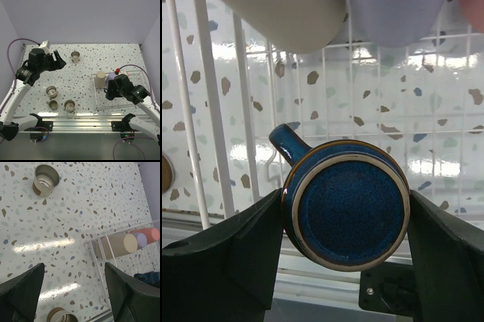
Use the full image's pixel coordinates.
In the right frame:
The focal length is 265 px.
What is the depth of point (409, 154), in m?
0.304
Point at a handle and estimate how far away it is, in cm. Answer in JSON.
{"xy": [289, 143], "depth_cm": 14.5}
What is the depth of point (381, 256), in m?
0.115
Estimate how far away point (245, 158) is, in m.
0.333
